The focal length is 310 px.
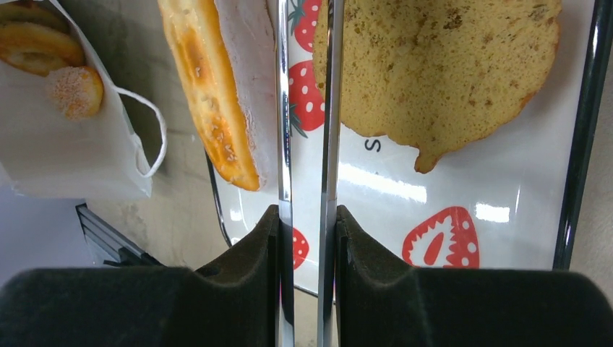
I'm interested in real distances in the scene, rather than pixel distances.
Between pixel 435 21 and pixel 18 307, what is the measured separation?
0.156m

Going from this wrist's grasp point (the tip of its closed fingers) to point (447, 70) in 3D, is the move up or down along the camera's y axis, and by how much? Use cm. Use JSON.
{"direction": "up", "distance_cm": 6.4}

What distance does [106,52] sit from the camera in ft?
1.239

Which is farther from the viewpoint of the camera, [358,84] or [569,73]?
[358,84]

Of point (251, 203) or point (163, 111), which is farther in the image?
point (163, 111)

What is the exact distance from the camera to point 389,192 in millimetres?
201

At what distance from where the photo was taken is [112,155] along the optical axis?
15.17 inches

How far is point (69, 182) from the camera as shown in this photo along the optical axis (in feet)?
1.155

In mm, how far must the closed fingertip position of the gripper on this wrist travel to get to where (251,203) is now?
152

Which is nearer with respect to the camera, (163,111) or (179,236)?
(163,111)

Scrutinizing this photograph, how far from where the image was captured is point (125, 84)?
375mm

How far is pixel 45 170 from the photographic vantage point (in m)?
0.345

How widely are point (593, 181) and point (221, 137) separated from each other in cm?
21.2

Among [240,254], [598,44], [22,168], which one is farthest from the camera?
[22,168]

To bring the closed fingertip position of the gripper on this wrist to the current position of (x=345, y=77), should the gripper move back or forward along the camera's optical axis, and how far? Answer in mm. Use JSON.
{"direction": "forward", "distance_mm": 19}

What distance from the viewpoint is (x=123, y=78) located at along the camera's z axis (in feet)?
1.221

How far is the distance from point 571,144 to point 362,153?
4.19 inches

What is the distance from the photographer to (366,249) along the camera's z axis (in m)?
0.091

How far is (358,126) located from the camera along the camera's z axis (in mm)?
173

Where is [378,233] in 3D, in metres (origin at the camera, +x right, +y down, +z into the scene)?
(0.046, 0.038, 0.215)

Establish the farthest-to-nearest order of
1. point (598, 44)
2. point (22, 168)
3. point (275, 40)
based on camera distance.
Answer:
1. point (22, 168)
2. point (275, 40)
3. point (598, 44)

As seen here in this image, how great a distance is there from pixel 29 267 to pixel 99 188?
0.424 meters

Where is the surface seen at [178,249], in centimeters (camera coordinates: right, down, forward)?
(-18.3, 9.9, 42.7)

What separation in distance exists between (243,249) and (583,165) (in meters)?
0.141

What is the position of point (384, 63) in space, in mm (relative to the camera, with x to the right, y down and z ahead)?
(37, -58, 156)

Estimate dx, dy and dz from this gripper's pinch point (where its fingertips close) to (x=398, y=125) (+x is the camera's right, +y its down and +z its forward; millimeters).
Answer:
(45, -42, 9)

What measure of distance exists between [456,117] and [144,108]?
0.349 m
